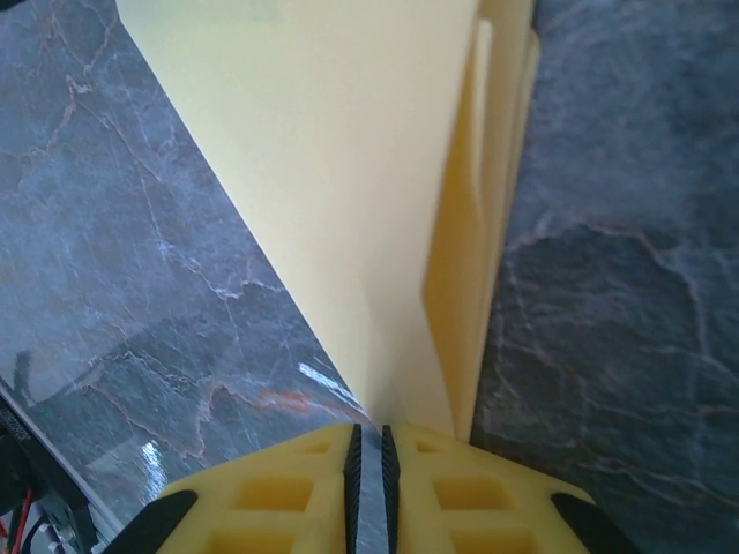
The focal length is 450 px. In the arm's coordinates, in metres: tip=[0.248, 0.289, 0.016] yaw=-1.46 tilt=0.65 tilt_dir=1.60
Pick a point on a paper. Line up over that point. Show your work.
Paper: pixel (346, 173)
Where the gripper would land: (381, 437)
Gap right in the picture ≈ -0.007 m
Gap up in the picture ≈ 0.055 m
Picture right, in the arm's axes = (cos(yaw), sin(yaw)) = (cos(-1.46), sin(-1.46)) = (0.111, -0.994)
Picture up, in the arm's axes = (-sin(yaw), cos(yaw)) = (0.994, 0.111)
Move = gap right × picture right + gap up × picture up = -0.007 × (0.111, -0.994) + 0.055 × (0.994, 0.111) = (0.054, 0.013) m
New position = tip + move = (0.248, 0.289) + (0.054, 0.013) = (0.302, 0.302) m
Distance to move = √(0.054² + 0.013²) = 0.056 m
Lined up before the move (within 0.02 m)? 0.056 ≥ 0.02, so no
